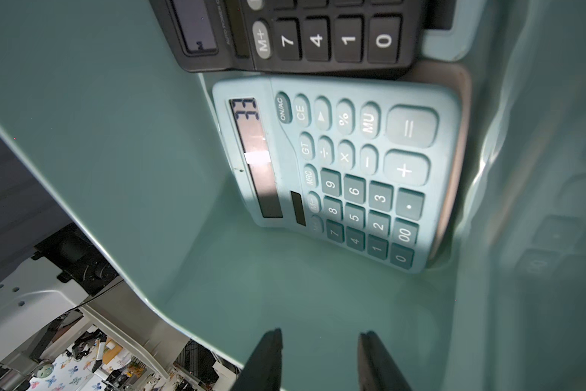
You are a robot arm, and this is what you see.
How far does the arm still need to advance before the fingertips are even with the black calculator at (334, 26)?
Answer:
2.8 inches
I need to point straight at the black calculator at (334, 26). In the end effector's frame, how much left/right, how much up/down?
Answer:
right by 0.2 inches; up by 4.0 inches
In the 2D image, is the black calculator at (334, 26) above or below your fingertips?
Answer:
above
